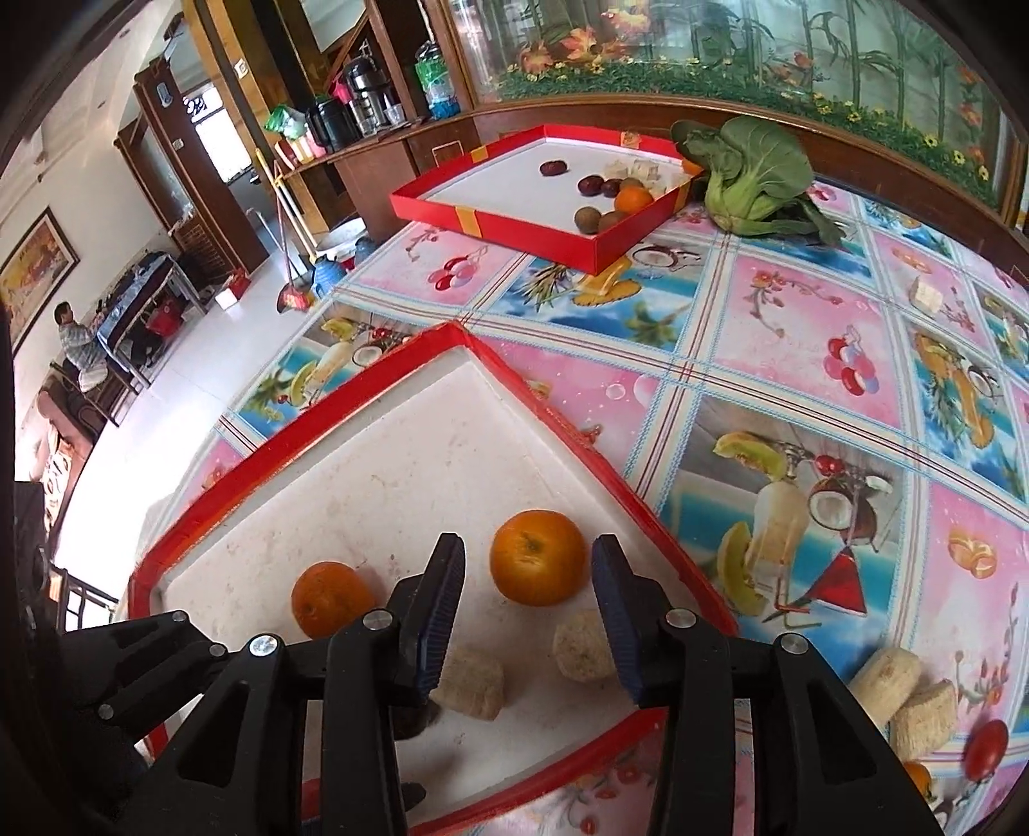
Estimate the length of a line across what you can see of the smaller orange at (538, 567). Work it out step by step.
Physical span ~ 3.5 cm
Endpoints: (538, 509), (538, 607)
Apparent span = 607 - 509 = 98 px
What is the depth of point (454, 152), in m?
1.08
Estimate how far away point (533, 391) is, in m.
0.17
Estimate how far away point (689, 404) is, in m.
0.18
